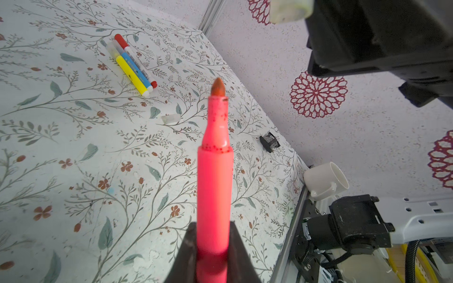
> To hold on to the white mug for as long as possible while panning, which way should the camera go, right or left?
Right
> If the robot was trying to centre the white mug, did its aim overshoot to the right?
No
